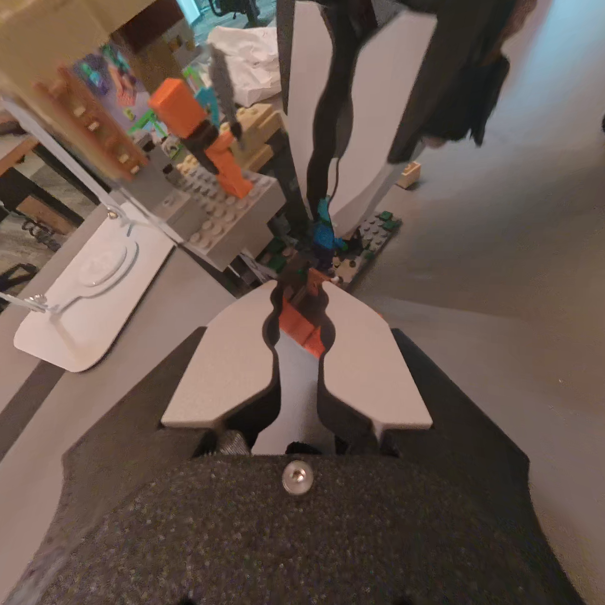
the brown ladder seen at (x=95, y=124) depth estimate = 8.6 centimetres
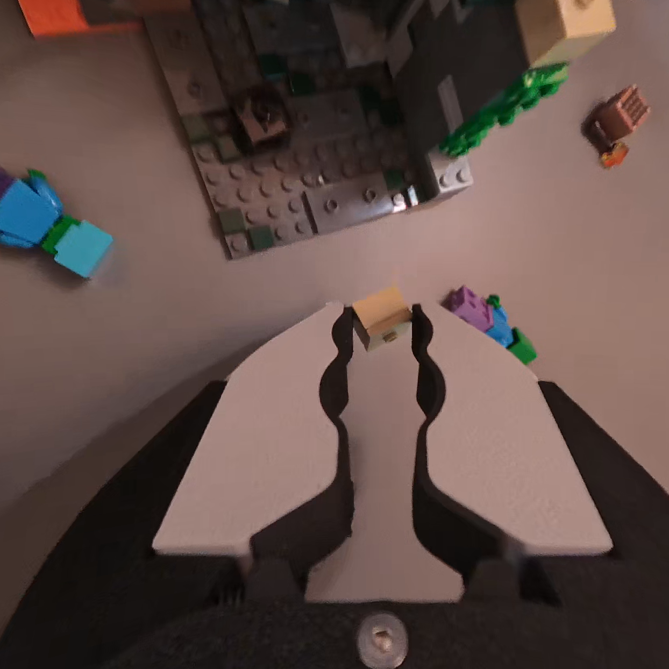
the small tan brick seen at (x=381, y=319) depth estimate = 13.5 centimetres
